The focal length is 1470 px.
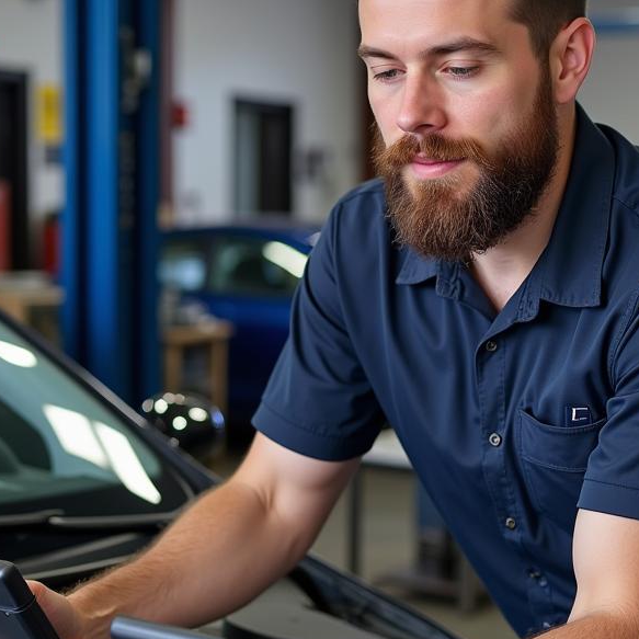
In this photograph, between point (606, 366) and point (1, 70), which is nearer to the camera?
point (606, 366)

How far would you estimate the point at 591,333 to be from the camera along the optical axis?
1.58 metres

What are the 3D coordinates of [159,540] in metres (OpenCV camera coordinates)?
(-0.19, 0.26, 1.72)

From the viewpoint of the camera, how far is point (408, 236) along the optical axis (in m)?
1.61

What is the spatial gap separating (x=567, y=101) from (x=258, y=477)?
597 millimetres

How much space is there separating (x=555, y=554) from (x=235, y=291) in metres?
6.37

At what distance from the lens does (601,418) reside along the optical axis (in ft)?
5.20

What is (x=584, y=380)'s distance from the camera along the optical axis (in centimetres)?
158

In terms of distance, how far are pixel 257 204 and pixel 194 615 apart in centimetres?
1272

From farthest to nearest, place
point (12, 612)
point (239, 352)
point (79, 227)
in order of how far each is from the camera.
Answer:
point (239, 352)
point (79, 227)
point (12, 612)

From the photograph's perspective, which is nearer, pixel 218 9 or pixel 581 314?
pixel 581 314

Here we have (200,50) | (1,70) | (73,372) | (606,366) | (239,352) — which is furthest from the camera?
(200,50)

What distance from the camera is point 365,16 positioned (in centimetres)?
153

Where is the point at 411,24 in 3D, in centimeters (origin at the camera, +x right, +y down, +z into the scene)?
(9, -30, 149)

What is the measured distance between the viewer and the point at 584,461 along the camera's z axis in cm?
160

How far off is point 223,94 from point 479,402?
1180 cm

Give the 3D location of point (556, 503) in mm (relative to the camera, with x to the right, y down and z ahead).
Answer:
(264, 206, 1659)

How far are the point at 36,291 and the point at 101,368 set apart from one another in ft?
9.68

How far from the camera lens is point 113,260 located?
4.69 meters

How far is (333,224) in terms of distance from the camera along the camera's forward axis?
185cm

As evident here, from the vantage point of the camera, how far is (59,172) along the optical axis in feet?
36.7

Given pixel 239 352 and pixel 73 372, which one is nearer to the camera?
pixel 73 372

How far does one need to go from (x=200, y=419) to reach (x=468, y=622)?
275 cm
